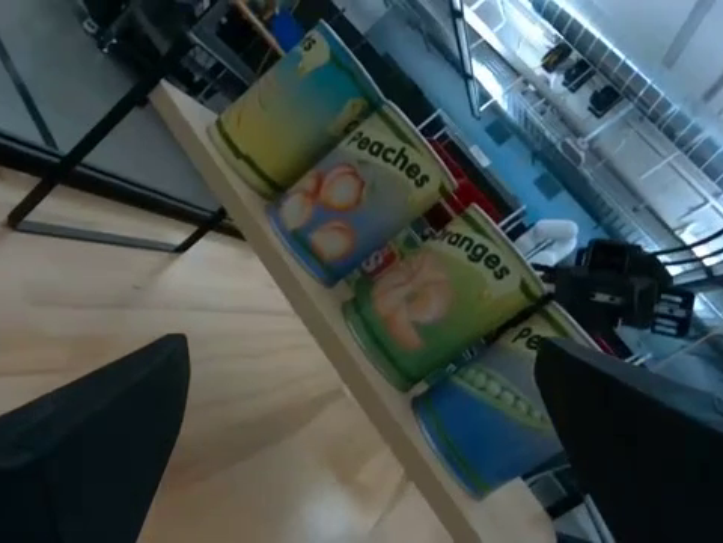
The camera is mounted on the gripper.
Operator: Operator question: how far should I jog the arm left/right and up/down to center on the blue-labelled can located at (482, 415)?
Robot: 7.0 centimeters right and 9.9 centimeters down
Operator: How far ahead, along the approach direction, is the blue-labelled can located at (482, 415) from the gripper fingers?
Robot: 11.7 centimeters
